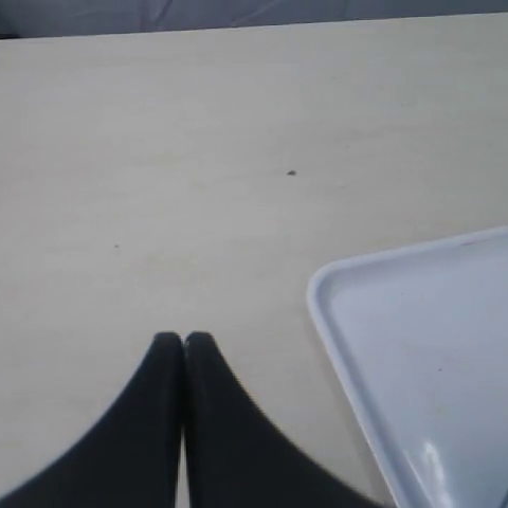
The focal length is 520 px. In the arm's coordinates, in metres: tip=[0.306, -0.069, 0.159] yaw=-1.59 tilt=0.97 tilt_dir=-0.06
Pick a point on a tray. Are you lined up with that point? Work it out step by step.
Tray: pixel (417, 323)
Going straight down, the gripper lands at: (161, 495)
Offset right in the picture ≈ 0.159 m
Offset up in the picture ≈ 0.099 m
Picture right, in the arm's axes = (cos(yaw), sin(yaw)) = (cos(-1.59), sin(-1.59)) = (-0.019, -1.000)
Picture up, in the arm's axes = (-sin(yaw), cos(yaw)) = (1.000, -0.019)
Move = offset right · picture right + offset up · picture up = 0.159 · (-0.019, -1.000) + 0.099 · (1.000, -0.019) = (0.096, -0.161) m
Target = tip + move = (0.306, -0.069) + (0.096, -0.161) = (0.402, -0.230) m
Distance to move = √(0.096² + (-0.161)²) = 0.187 m
Lined up (within 0.02 m)? 0.187 ≥ 0.02, so no
